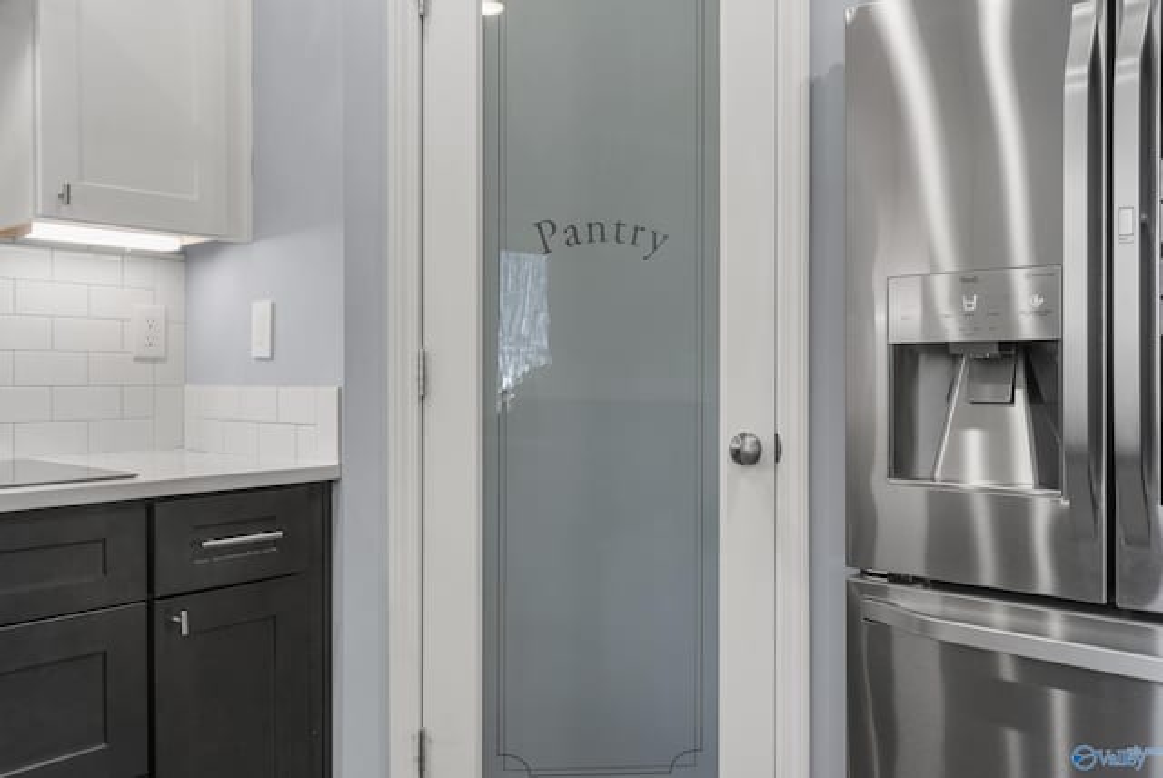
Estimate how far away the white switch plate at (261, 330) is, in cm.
209.2
